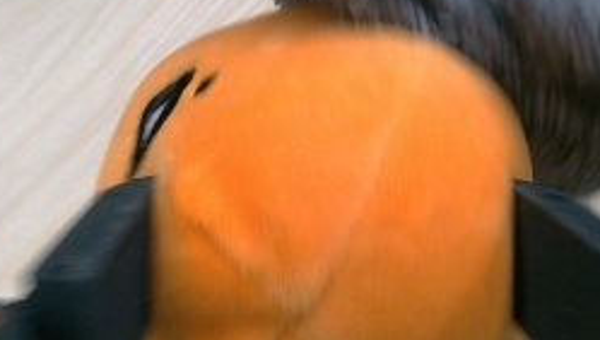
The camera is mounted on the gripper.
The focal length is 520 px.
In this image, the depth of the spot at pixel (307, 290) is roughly seventy-six millimetres.
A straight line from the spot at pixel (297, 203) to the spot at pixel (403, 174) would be seventeen millimetres long.
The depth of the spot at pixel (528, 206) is eighty-five millimetres.
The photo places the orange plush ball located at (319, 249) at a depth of seventy-six millimetres.
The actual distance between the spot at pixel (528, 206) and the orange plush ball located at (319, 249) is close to thirty-six millimetres.
